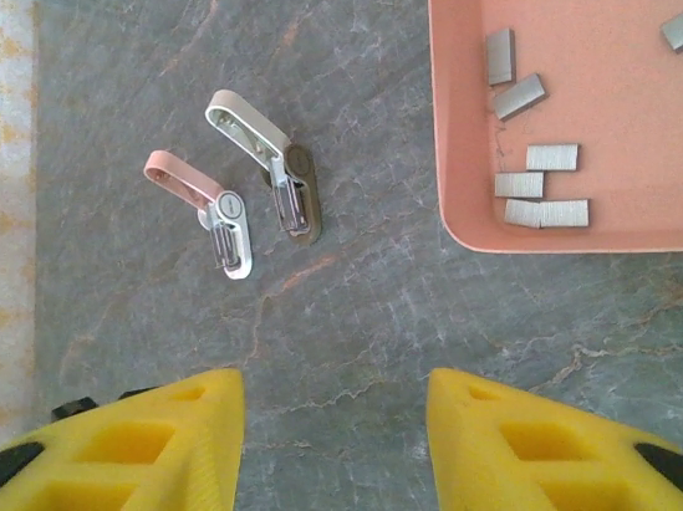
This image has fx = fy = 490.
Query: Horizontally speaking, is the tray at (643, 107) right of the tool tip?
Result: yes
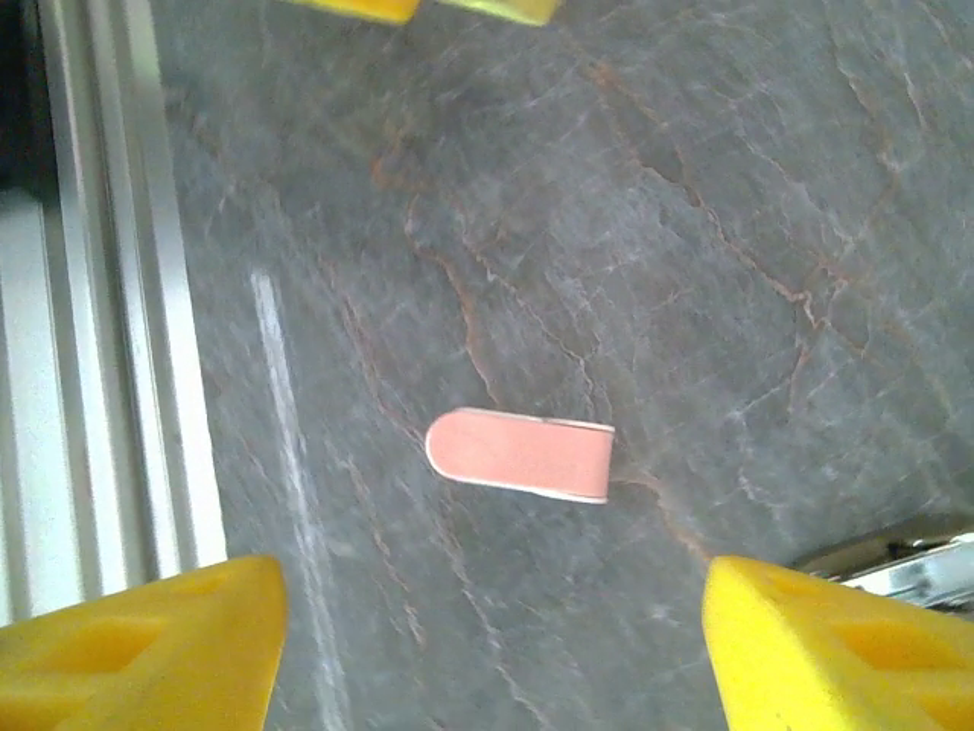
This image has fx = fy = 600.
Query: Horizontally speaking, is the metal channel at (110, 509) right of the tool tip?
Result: no
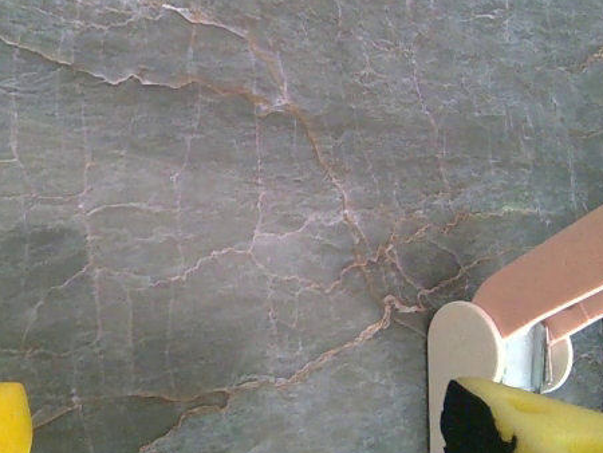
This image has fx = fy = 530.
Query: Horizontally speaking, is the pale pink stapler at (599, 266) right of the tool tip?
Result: yes
